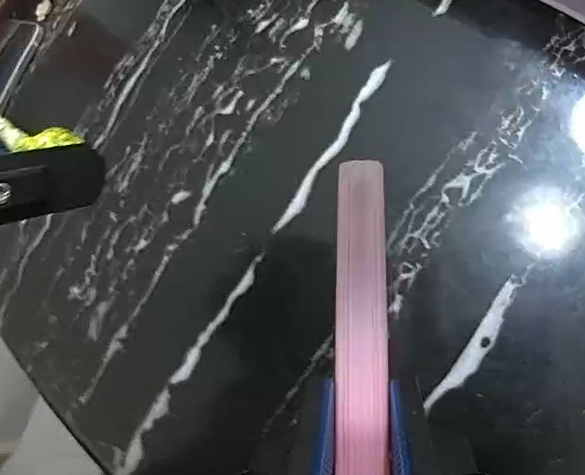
Tell me if the slim pink ribbed tube at (365,337) is nearer to the camera than 20 cm.

Yes.

Tell me if the spot at pixel (502,42) is nearer to the camera than 47 cm.

Yes.

Tell me if the spot at pixel (580,17) is nearer to the camera than 9 cm.

No.

Tell me if the round black marble table at (537,205) is nearer to the camera than 7 cm.

No.

